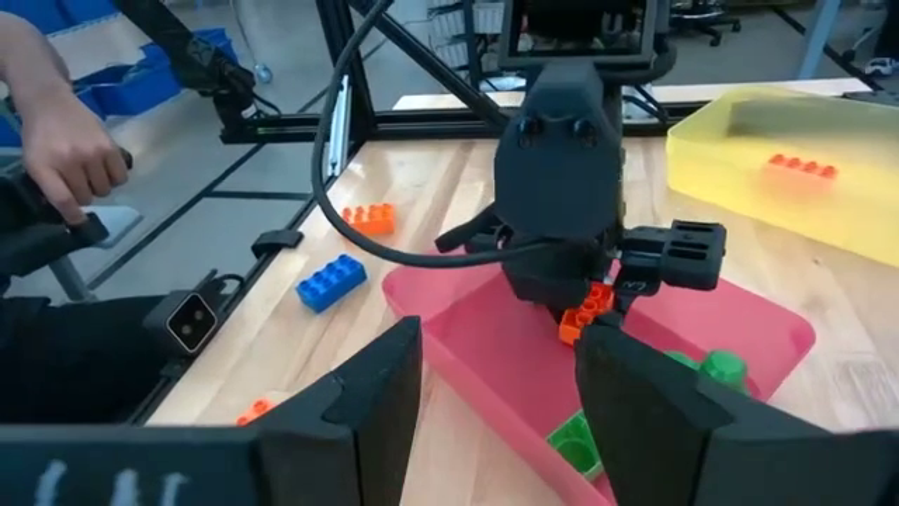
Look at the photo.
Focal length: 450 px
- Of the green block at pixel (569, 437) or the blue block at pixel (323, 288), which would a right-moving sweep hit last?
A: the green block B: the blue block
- A: the green block
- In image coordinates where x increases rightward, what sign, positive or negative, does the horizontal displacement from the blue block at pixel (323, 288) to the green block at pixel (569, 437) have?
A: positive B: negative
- A: positive
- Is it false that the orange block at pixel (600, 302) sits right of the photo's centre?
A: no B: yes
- A: no
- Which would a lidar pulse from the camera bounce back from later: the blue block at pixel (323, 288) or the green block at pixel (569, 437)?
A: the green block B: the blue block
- B: the blue block
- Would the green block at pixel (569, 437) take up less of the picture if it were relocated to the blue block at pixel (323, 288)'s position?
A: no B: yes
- B: yes
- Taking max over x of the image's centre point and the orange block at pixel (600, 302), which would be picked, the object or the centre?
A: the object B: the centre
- A: the object
